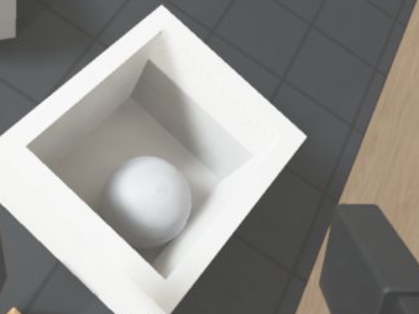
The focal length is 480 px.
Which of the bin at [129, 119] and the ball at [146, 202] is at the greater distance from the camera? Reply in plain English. The bin is further.
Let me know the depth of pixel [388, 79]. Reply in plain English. 159 centimetres or so.
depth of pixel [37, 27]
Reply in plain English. Its depth is about 24 centimetres.
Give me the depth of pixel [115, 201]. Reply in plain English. Somewhere near 19 centimetres.
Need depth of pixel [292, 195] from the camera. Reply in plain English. It's roughly 27 centimetres from the lens.
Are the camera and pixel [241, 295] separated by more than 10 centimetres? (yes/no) yes
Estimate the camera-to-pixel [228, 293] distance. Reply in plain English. The camera is 23 centimetres from pixel [228, 293].
